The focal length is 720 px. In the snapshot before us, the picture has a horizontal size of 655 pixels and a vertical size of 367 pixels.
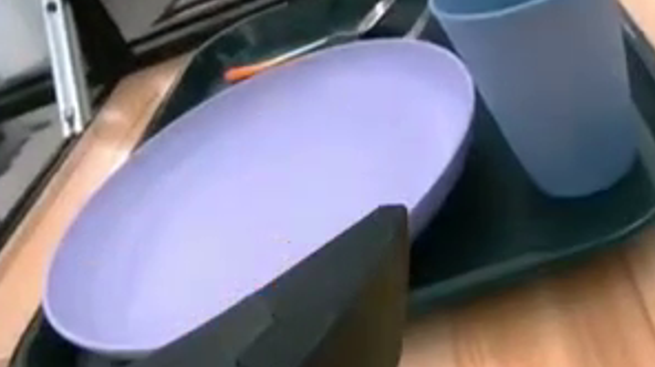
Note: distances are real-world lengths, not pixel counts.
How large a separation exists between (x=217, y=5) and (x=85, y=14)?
0.129 metres

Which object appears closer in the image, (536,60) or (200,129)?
(536,60)

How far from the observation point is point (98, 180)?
61.1 centimetres

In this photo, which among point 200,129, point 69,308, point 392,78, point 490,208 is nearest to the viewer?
point 490,208

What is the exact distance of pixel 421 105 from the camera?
438mm

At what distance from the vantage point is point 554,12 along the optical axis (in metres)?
0.264

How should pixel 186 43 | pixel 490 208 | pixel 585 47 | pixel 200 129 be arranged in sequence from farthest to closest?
1. pixel 186 43
2. pixel 200 129
3. pixel 490 208
4. pixel 585 47

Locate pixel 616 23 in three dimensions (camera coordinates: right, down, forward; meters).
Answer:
(0.122, -0.068, 0.283)

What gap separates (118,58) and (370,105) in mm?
418

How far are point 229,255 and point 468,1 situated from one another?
0.626 ft

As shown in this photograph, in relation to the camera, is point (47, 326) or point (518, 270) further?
point (47, 326)

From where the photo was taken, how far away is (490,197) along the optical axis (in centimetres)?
36.0

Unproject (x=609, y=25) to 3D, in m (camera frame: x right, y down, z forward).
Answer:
(0.117, -0.066, 0.280)

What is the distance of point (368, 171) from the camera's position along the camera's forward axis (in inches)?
16.56

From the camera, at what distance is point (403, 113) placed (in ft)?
1.461

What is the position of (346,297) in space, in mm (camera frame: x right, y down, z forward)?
(2, 12, 78)

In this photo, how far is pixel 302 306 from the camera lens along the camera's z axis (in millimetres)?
76

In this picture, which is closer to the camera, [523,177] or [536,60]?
[536,60]

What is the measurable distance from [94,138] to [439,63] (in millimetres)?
375

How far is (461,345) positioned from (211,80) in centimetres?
44.0

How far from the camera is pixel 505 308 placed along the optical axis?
0.300m

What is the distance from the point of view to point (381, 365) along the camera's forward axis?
94 mm

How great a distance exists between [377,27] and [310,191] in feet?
0.771
